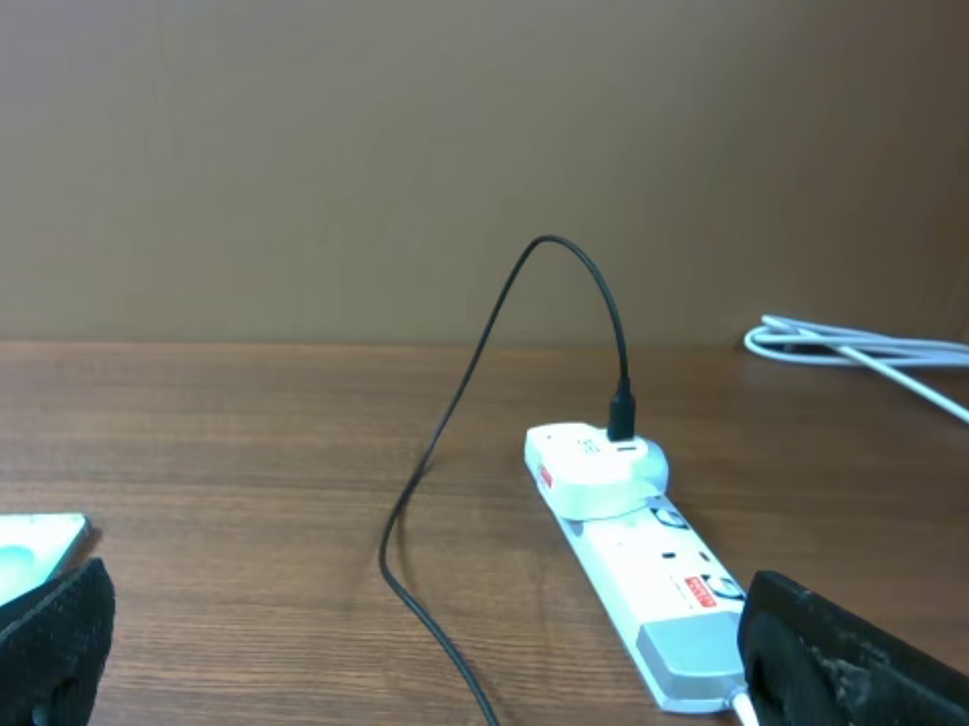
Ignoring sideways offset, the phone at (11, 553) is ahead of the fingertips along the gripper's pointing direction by 8.3 in.
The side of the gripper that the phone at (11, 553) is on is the left.
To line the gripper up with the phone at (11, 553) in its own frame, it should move 9.2 in left and 7.0 in down.
